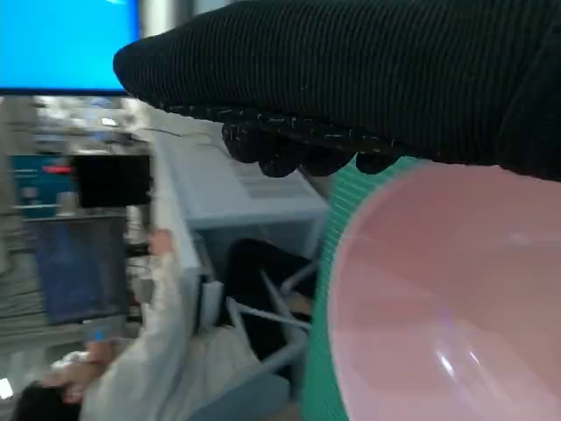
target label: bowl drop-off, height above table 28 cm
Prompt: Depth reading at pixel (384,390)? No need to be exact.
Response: ~199 mm

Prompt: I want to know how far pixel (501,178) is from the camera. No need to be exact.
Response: ~151 mm

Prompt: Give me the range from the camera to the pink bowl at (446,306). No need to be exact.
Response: ~193 mm

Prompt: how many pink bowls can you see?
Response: just one

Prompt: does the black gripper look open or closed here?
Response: can't tell for sure

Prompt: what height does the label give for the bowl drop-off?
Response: 28 cm

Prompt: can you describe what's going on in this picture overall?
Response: a black, fabric-like gripper part reaches in over a pink bowl sitting on a green surface. the background is blurry and turned sideways, with a person in a light top sitting in a chair at a desk, some dark screens and a bright blue one. it looks like a lab or office.

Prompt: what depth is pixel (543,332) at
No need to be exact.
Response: ~159 mm

